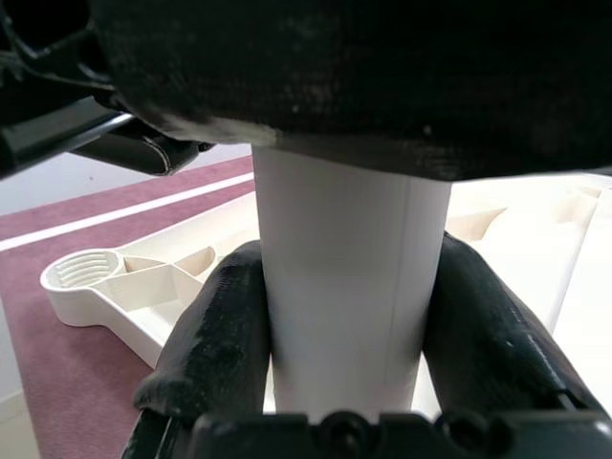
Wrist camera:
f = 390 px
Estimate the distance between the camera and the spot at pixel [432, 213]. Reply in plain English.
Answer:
Relative to the camera, the spot at pixel [432, 213] sits at a depth of 64 millimeters.
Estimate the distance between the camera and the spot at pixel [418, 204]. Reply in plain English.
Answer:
Relative to the camera, the spot at pixel [418, 204] sits at a depth of 61 millimeters.
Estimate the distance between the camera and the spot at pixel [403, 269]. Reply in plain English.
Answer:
Relative to the camera, the spot at pixel [403, 269] sits at a depth of 66 millimeters.
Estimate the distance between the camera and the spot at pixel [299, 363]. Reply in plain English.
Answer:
Relative to the camera, the spot at pixel [299, 363] sits at a depth of 80 millimeters.
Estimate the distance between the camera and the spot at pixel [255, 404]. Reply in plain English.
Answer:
Relative to the camera, the spot at pixel [255, 404] sits at a depth of 69 millimeters.
